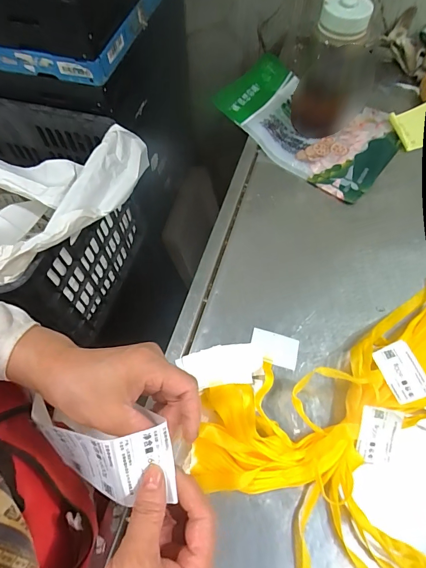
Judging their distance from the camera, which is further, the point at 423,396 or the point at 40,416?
the point at 423,396

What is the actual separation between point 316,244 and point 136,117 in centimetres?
43.6

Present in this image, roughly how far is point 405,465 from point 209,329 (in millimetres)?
268

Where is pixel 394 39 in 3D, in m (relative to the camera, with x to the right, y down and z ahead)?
(0.347, -0.468, 0.673)

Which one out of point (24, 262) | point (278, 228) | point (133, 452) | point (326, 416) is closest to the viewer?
point (133, 452)

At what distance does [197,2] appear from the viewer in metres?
0.767

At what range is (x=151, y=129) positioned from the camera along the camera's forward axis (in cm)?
78.2

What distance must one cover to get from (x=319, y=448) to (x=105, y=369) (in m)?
0.238

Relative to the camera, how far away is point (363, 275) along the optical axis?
0.490 m

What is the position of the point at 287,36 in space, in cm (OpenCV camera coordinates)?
(15.3, -50.9, 72.4)

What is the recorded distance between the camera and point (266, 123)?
59.9 cm

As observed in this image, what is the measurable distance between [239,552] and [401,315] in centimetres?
32.9

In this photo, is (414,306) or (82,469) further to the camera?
(414,306)

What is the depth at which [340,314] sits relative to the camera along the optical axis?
0.465 metres

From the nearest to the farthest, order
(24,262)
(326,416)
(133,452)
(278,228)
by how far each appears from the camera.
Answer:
(133,452) < (326,416) < (24,262) < (278,228)

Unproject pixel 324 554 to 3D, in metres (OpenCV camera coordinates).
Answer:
(0.110, 0.267, 0.347)

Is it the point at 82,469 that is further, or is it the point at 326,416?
the point at 326,416

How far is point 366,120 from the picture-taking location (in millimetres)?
620

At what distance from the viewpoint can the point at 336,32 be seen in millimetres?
479

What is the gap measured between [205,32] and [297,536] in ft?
3.125

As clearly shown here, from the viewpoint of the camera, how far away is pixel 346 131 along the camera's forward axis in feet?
1.998

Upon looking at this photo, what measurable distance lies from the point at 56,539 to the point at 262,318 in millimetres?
308

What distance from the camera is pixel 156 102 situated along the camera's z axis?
30.71 inches
